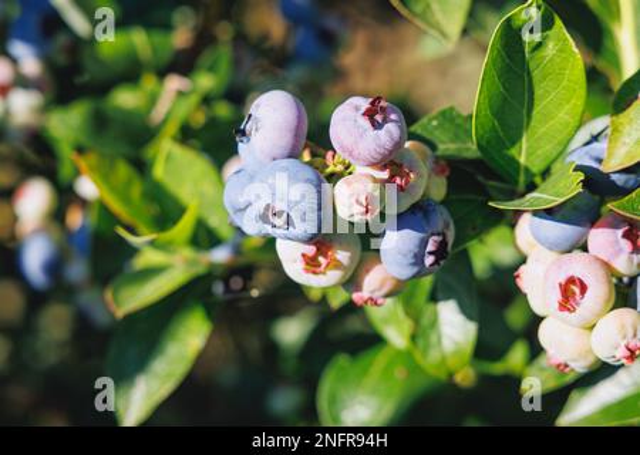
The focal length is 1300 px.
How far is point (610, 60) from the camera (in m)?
0.279
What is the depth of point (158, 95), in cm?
32.8
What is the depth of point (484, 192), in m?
0.246
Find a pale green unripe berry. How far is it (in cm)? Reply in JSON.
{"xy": [535, 279], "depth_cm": 23.2}
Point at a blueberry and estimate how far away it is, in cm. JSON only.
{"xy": [278, 201], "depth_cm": 21.1}
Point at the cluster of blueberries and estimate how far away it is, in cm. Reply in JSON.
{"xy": [340, 195], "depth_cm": 21.4}
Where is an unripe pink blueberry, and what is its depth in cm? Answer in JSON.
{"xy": [320, 259], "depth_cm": 22.4}
